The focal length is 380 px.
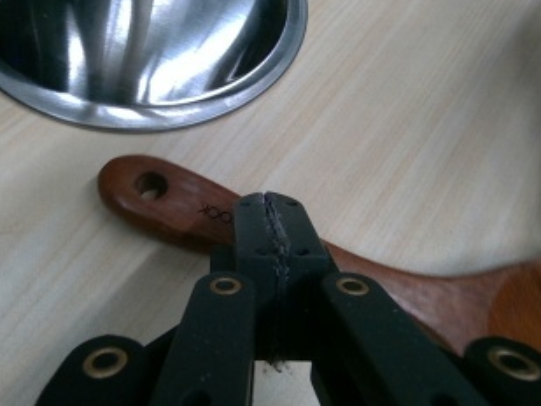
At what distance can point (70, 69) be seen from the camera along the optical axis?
0.13m

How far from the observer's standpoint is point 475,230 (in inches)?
5.90

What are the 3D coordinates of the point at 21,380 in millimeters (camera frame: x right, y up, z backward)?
(-68, -49, -97)

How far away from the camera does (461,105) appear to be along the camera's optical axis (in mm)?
173

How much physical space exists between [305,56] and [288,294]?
0.391 ft

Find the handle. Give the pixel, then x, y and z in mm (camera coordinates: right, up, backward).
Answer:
(174,202), at (-30, 0, -114)

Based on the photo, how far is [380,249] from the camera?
0.14 m

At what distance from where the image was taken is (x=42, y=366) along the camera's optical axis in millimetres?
99

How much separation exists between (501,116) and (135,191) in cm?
15.8

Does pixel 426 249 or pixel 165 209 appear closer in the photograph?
pixel 165 209

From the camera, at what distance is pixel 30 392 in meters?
0.10

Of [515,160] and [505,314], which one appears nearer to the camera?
[505,314]

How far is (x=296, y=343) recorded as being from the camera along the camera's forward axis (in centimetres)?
8.1

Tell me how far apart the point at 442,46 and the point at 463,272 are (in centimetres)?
10.8

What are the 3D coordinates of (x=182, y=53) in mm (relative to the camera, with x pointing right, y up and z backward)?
(-34, 58, -145)

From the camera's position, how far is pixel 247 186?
0.444 ft

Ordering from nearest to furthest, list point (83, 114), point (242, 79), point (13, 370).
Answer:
point (13, 370) < point (83, 114) < point (242, 79)

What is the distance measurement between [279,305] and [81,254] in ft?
0.23
